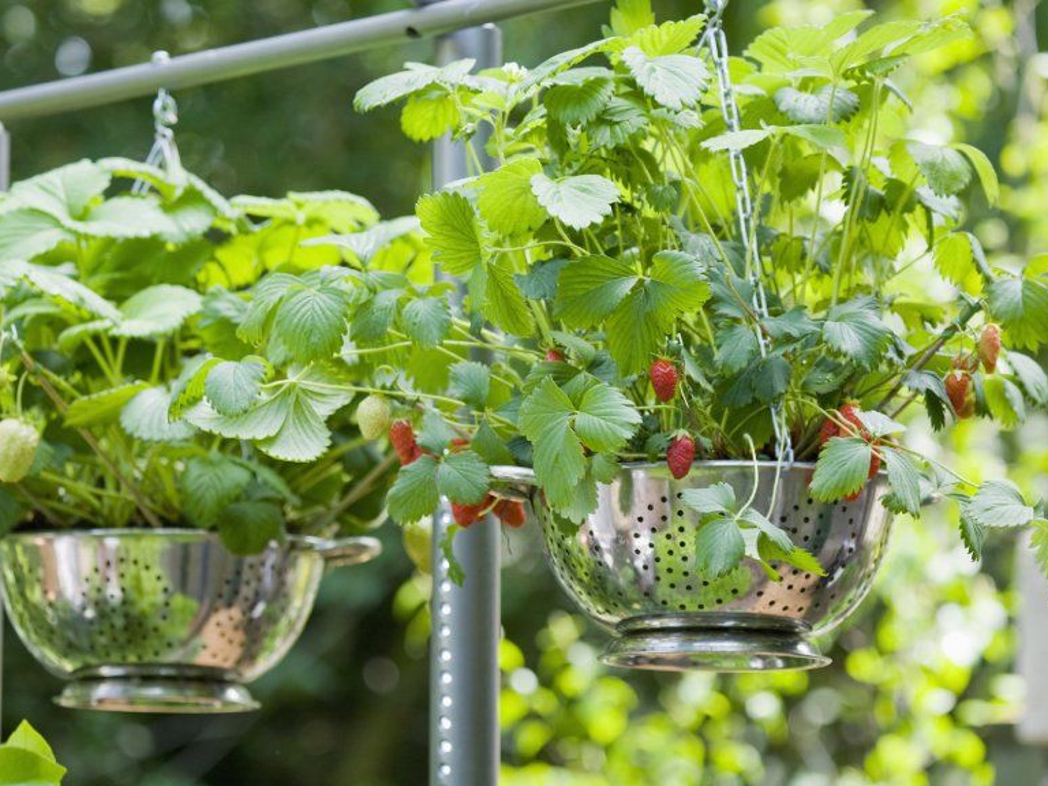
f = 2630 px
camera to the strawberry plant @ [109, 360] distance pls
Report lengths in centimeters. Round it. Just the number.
201
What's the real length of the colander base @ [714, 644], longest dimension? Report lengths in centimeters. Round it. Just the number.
14
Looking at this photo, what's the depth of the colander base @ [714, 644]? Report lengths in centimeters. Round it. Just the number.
169
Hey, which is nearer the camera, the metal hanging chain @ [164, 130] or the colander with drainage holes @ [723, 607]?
colander with drainage holes
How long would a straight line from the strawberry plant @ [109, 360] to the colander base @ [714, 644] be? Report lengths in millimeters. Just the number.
564
